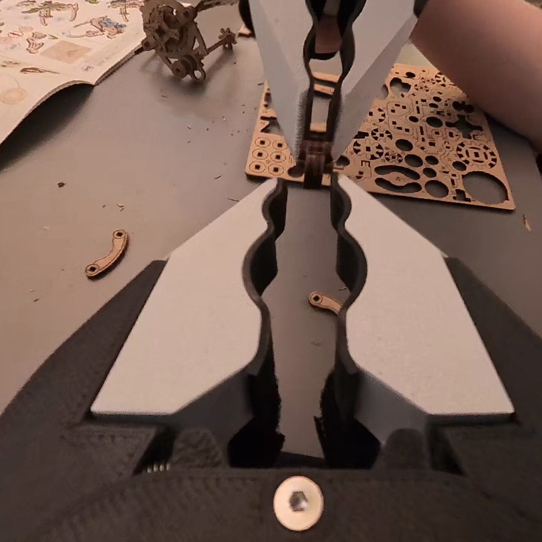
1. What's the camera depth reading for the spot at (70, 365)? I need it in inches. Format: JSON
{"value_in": 3.1}
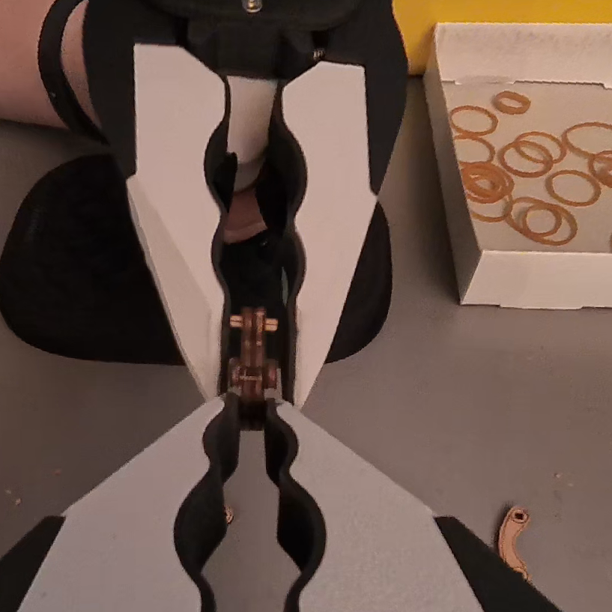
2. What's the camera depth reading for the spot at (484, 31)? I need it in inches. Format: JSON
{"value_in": 15.9}
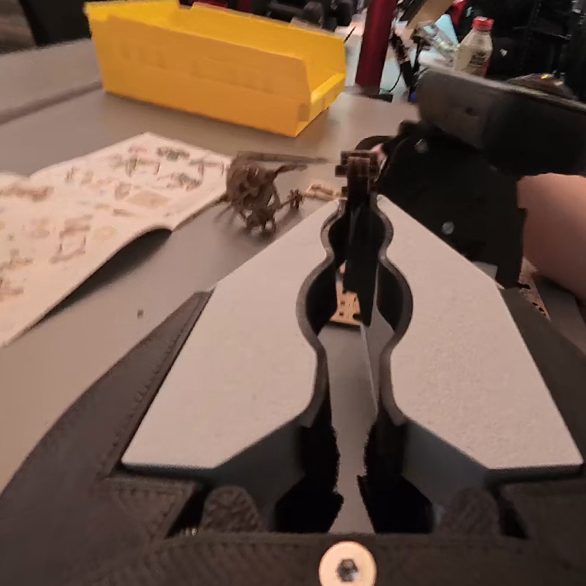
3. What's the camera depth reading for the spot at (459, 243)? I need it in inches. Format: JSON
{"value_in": 8.9}
